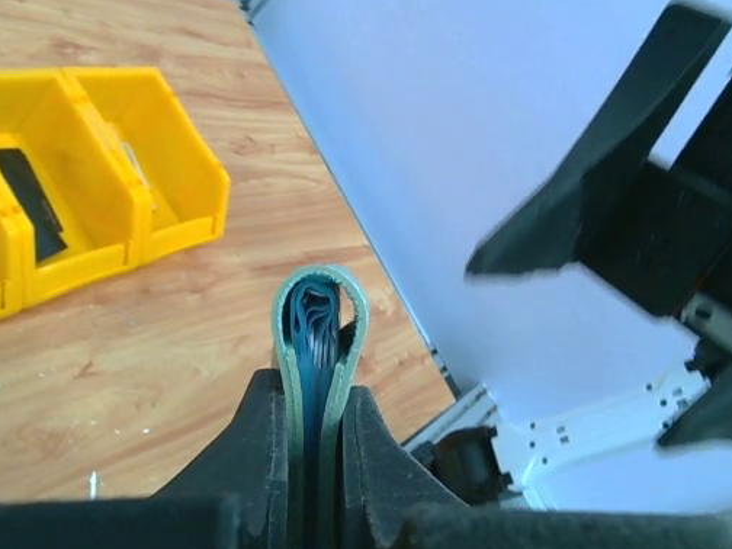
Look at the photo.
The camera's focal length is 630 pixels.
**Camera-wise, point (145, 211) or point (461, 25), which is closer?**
Point (145, 211)

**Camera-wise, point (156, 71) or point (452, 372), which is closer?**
Point (156, 71)

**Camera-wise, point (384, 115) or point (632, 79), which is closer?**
Point (632, 79)

